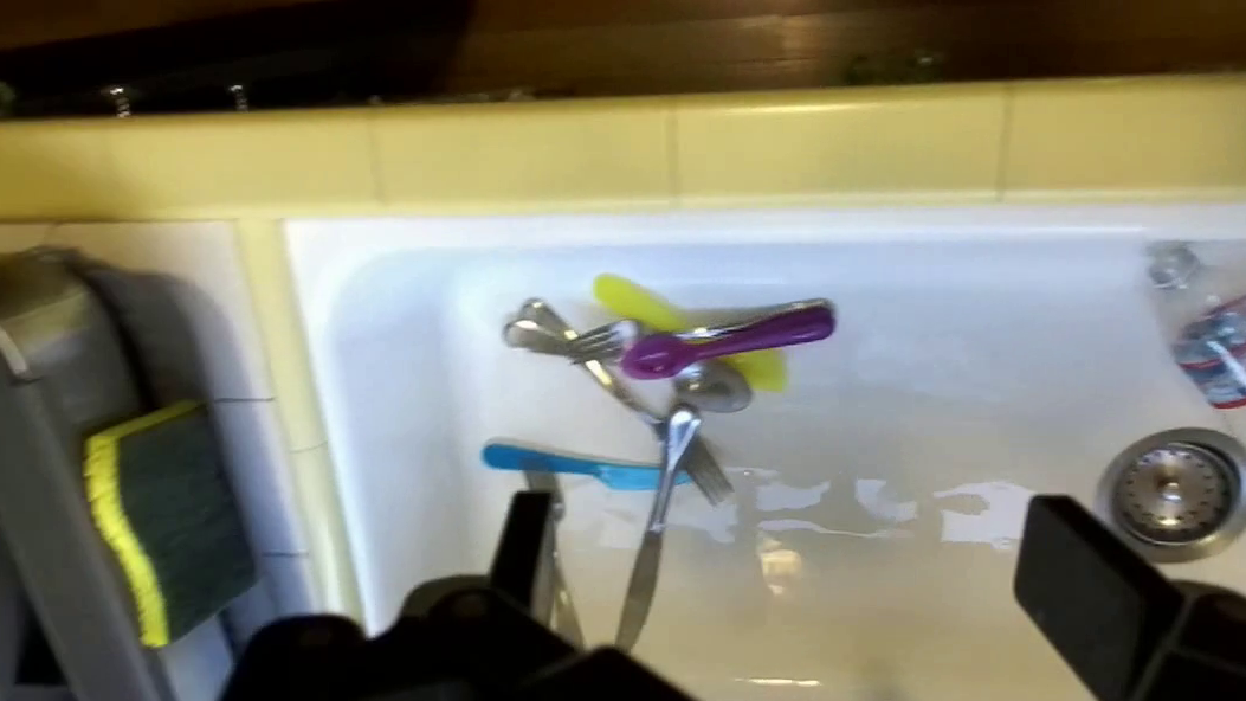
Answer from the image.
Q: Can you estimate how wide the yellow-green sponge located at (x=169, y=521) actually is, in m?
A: 0.08
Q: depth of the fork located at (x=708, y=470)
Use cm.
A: 69
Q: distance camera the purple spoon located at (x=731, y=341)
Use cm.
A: 63
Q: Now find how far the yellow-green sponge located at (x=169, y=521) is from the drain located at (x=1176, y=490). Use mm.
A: 672
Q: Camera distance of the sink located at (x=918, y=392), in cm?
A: 64
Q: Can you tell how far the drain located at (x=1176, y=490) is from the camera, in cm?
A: 64
